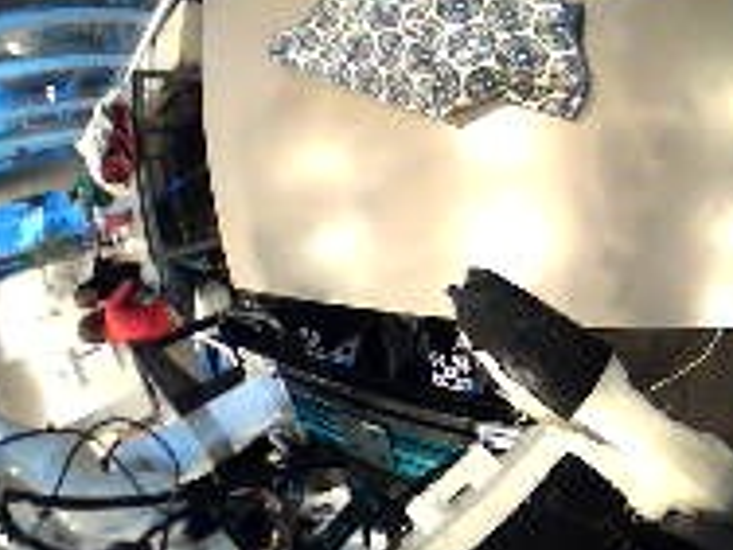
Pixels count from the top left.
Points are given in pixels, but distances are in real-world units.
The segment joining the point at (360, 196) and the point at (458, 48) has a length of 197 mm.
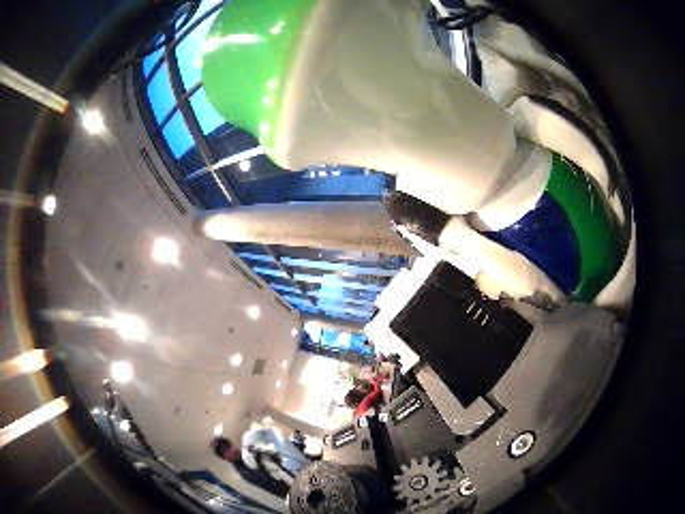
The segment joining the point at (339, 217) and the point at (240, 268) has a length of 3528 mm.
